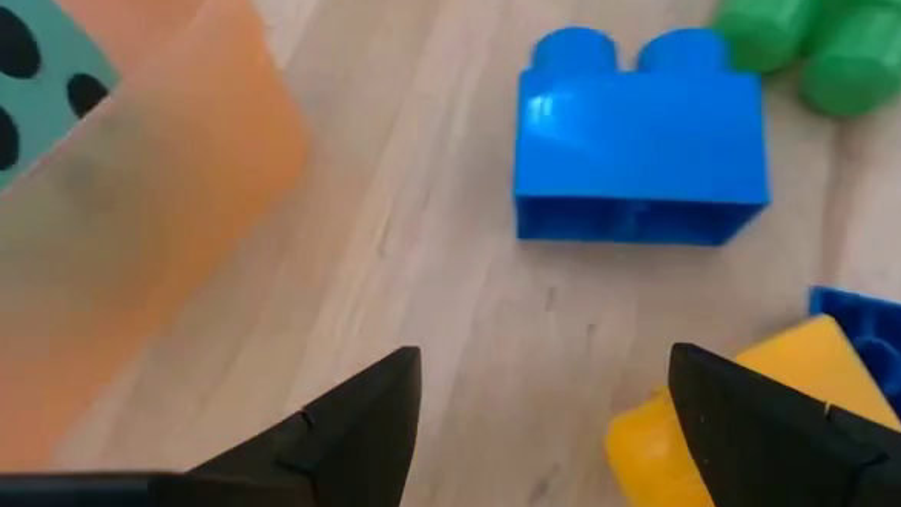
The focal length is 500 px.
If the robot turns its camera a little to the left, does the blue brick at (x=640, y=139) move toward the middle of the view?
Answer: no
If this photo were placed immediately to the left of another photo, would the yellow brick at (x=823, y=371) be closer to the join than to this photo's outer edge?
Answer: yes
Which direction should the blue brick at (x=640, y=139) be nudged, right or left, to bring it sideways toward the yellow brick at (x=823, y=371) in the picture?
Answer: right
